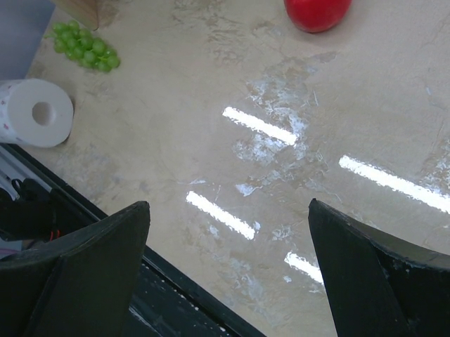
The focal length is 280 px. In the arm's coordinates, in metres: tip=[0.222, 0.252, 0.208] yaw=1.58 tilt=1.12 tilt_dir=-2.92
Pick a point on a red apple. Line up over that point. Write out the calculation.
Red apple: pixel (313, 15)
Spot straight below the gripper: (295, 217)
Offset right in the picture ≈ 0.041 m
Offset up in the picture ≈ 0.216 m
Picture right, in the arm's axes = (cos(yaw), sin(yaw)) = (cos(1.58), sin(1.58)) = (-0.009, 1.000)
Picture up, in the arm's axes = (-sin(yaw), cos(yaw)) = (-1.000, -0.009)
Move = offset right · picture right + offset up · picture up = 0.041 · (-0.009, 1.000) + 0.216 · (-1.000, -0.009) = (-0.216, 0.039) m
Target = tip + move = (0.222, 0.252) + (-0.216, 0.039) = (0.006, 0.291) m
Length of the move = √((-0.216)² + 0.039²) = 0.219 m
Already lined up (within 0.02 m)? 0.219 ≥ 0.02, so no
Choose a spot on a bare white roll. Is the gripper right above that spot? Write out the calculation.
Bare white roll: pixel (36, 109)
Spot straight below the gripper: (295, 217)
Offset right in the picture ≈ -0.393 m
Offset up in the picture ≈ 0.178 m
Picture right, in the arm's axes = (cos(yaw), sin(yaw)) = (cos(1.58), sin(1.58)) = (-0.009, 1.000)
Picture up, in the arm's axes = (-sin(yaw), cos(yaw)) = (-1.000, -0.009)
Move = offset right · picture right + offset up · picture up = -0.393 · (-0.009, 1.000) + 0.178 · (-1.000, -0.009) = (-0.174, -0.395) m
Target = tip + move = (0.222, 0.252) + (-0.174, -0.395) = (0.048, -0.143) m
Length of the move = √((-0.174)² + (-0.395)²) = 0.432 m
Lined up (within 0.02 m)? 0.432 ≥ 0.02, so no
